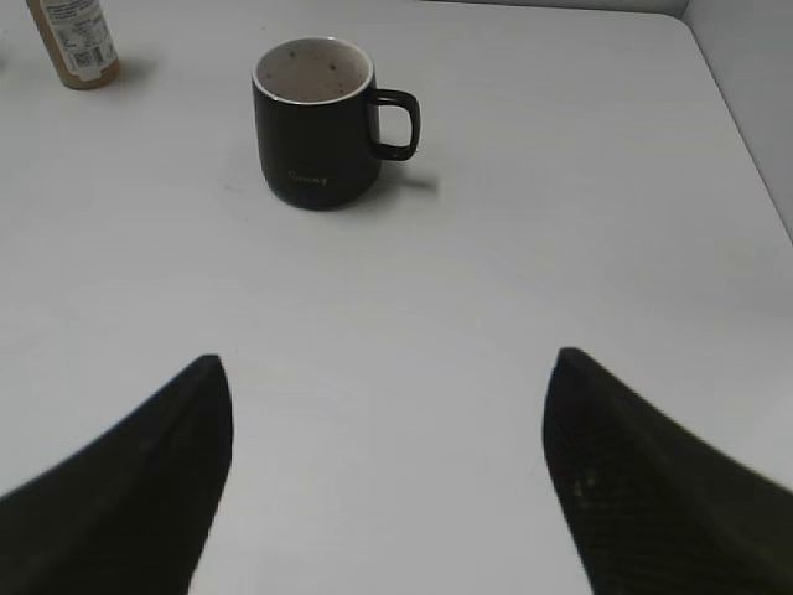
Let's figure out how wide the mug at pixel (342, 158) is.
11.0 centimetres

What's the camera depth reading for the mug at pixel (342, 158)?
40.7 centimetres

